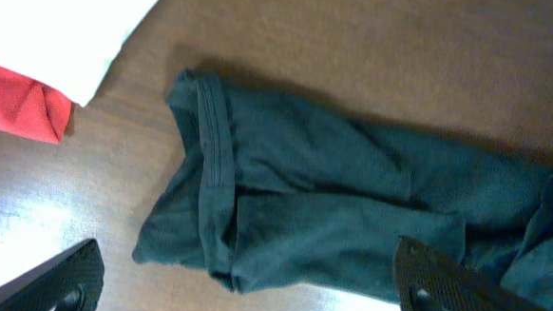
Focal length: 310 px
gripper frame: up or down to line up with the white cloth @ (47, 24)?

Up

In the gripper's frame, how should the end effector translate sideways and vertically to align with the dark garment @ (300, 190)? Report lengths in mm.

45 mm right, 84 mm down

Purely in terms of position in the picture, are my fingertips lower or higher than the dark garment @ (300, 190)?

Lower

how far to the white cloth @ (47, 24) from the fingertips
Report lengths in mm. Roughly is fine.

221 mm

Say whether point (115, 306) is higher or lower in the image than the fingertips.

Lower

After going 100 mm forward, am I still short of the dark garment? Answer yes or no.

Yes

